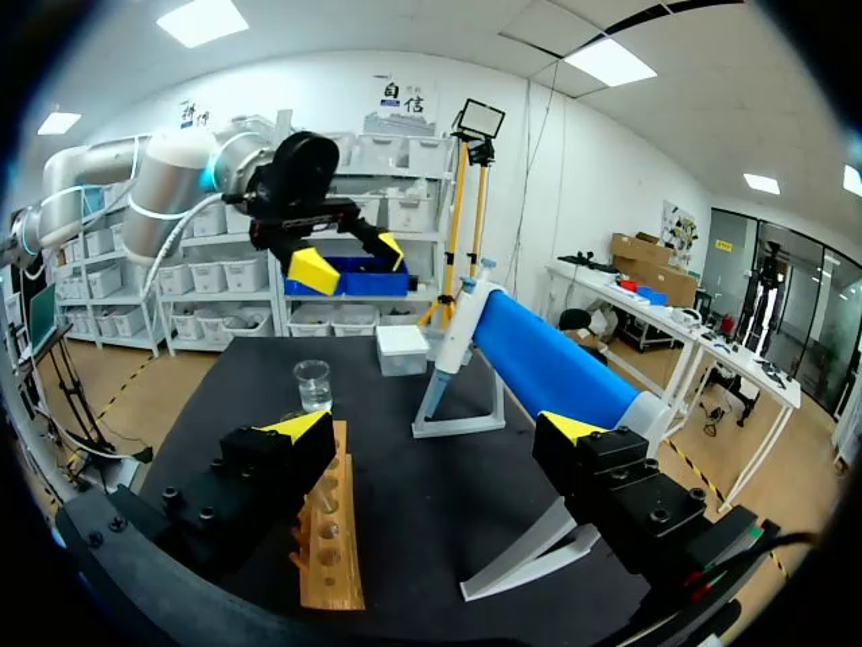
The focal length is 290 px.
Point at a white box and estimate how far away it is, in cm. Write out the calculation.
Location: (403, 347)
Endpoints: (377, 351), (428, 351)
Apparent size = 428 - 377 = 51 px
True size ≈ 11.0 cm
Depth = focal length × true size / apparent size = 290 × 11.0 / 51 = 62.5 cm
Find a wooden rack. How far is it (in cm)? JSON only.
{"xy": [330, 539], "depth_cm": 18.6}
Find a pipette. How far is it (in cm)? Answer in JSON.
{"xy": [450, 344], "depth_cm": 33.9}
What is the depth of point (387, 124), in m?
1.932
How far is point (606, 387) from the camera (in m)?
0.153
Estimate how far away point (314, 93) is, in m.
1.671
